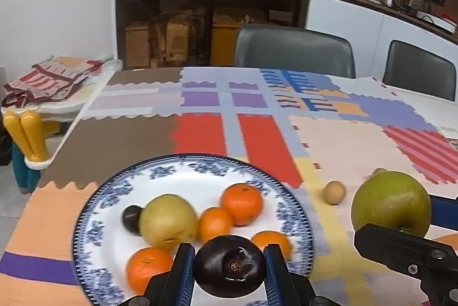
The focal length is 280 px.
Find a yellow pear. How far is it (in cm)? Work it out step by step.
Pixel: (167, 221)
Edges: (141, 237), (194, 209)
Size in the image = sqrt((194 - 141)**2 + (237 - 209)**2) = 60 px
True size ~ 4.8 cm
Depth = focal length * true size / size in the image = 280 * 4.8 / 60 = 22.4 cm
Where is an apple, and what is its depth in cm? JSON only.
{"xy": [391, 206], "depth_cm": 12.8}
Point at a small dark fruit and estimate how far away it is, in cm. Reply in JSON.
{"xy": [131, 218], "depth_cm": 23.2}
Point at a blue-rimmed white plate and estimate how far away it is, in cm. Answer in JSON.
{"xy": [187, 170], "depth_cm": 31.2}
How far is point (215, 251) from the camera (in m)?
0.11
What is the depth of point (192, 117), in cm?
42.8
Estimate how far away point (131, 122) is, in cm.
40.7
